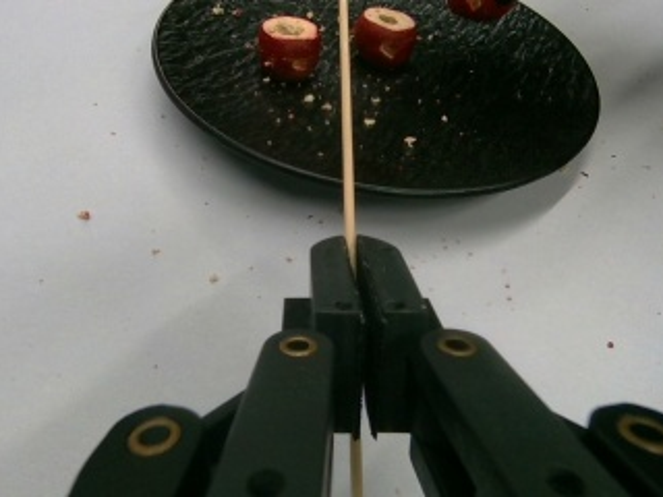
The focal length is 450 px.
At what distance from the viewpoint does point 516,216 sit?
0.187 meters

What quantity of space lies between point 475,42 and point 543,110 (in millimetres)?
66

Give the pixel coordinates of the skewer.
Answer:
(347,135)

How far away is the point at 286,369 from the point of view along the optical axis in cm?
6.5

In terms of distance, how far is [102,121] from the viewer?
19.3 cm

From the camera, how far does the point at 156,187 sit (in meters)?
0.173

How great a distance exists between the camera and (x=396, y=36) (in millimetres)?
215

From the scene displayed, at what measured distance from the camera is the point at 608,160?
0.714ft

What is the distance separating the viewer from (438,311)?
15.4 cm

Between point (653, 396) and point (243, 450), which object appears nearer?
point (243, 450)

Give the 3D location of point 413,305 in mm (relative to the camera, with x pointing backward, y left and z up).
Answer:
(-78, -14, -10)

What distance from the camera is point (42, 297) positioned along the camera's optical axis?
0.455 feet

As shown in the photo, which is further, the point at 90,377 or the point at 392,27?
the point at 392,27

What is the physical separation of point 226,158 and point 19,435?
121 millimetres

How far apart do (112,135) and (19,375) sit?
4.23 inches

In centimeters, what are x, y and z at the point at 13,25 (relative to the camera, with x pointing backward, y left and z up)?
(-23.1, 17.2, 12.0)

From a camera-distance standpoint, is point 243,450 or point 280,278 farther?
point 280,278

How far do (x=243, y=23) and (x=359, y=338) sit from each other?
0.207 meters
